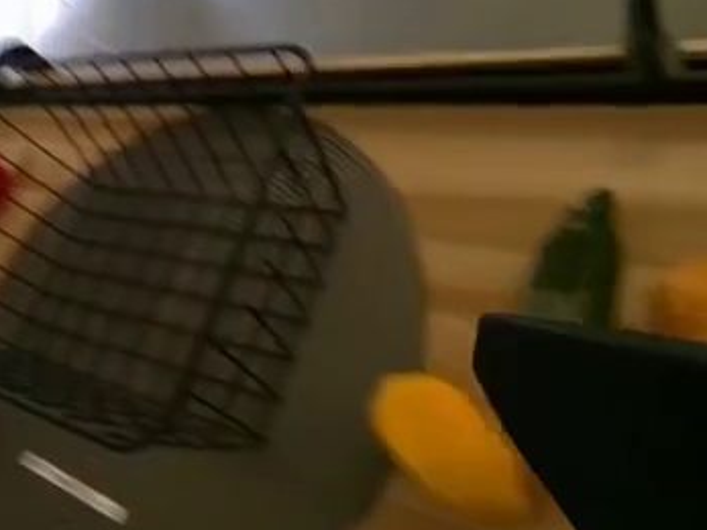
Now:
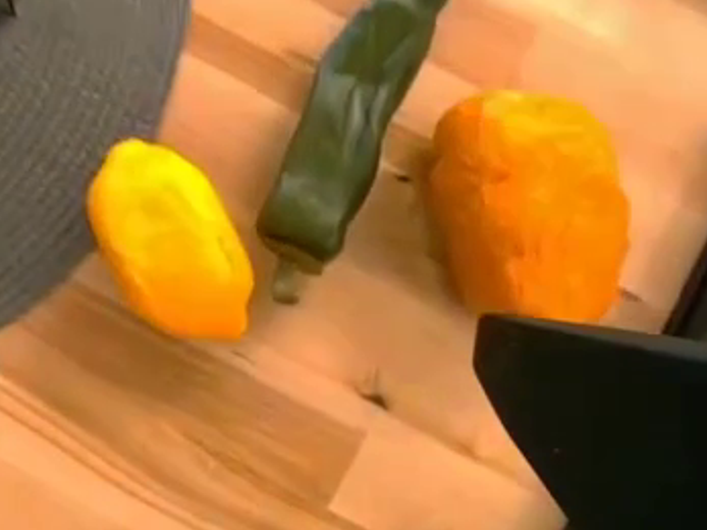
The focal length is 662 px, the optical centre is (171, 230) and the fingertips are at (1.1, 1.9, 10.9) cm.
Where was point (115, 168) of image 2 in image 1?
[384, 394]
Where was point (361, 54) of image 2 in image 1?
[550, 272]
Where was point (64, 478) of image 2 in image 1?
out of view
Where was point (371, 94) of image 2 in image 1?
[574, 298]
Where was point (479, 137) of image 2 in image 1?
[668, 300]
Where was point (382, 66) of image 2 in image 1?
[576, 276]
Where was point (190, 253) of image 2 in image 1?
[451, 441]
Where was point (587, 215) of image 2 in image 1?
out of view
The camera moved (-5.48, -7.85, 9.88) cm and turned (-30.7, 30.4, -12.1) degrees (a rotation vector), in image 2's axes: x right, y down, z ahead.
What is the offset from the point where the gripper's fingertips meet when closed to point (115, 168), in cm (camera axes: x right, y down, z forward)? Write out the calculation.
Same point in image 1: (384, 394)
Lens distortion: small
With the camera's turn undone = (384, 394) rotated by (30.7, -30.4, 12.1) degrees = (18, 27)
Parallax in y = 27 − 168 = -141 px
Pixels from centre = 27 − 230 = -203 px
Depth = (focal length × move down − pixels from centre × move ahead) / parallax = (662 × (-7.85) − (-203) × 9.88) / (-141) = (-5196.7 − (-2005.64)) / (-141) = -3191.06 / (-141) = 22.6 cm
Right of the camera = (x − centre x) × depth / focal length = (115 − 171) × 22.6 / 662 = -1.9 cm
Down from the camera = (y − centre y) × depth / focal length = (168 − 230) × 22.6 / 662 = -2.1 cm
From the fingertips = (right, down, depth) − fingertips = (-1.9, -2.1, 22.6) − (1.1, 1.9, 10.9) = (-3.0, -4.0, 11.7) cm
Between the fingers? no
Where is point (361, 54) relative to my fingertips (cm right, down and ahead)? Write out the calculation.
Same point in image 1: (550, 272)
Lens distortion: small
With the camera's turn undone = (550, 272) rotated by (30.7, -30.4, 12.1) degrees = (195, -51)
Parallax in x = 195 − 361 = -166 px
Pixels from centre = 195 − 171 = 24 px
Depth = (focal length × move right − pixels from centre × move ahead) / parallax = (662 × (-5.48) − 24 × 9.88) / (-166) = (-3627.76 − 237.12) / (-166) = -3864.88 / (-166) = 23.3 cm
Right of the camera = (x − centre x) × depth / focal length = (361 − 171) × 23.3 / 662 = 6.7 cm
Down from the camera = (y − centre y) × depth / focal length = (54 − 230) × 23.3 / 662 = -6.2 cm
From the fingertips = (right, down, depth) − fingertips = (6.7, -6.2, 23.3) − (1.1, 1.9, 10.9) = (5.6, -8.1, 12.4) cm
Between the fingers? no
